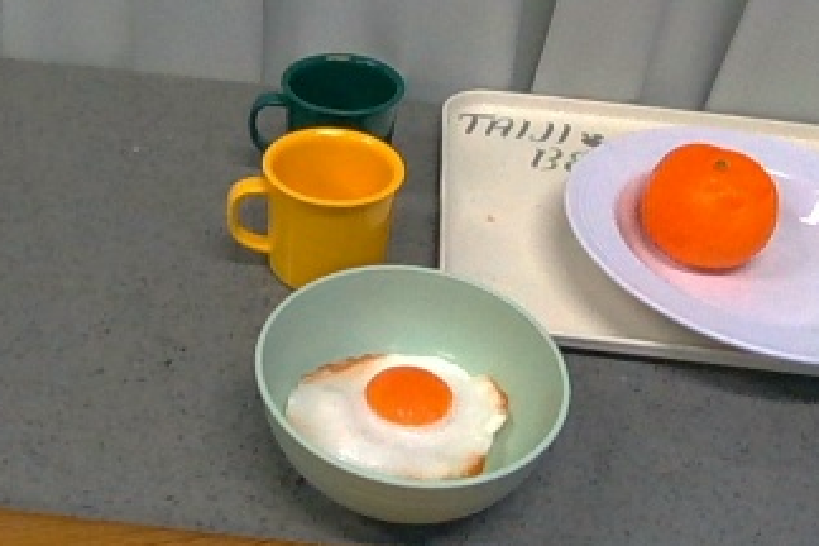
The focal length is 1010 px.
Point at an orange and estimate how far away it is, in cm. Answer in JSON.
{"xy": [706, 208], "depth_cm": 55.3}
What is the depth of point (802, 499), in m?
0.46
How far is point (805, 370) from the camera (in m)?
0.53
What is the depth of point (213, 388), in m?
0.49
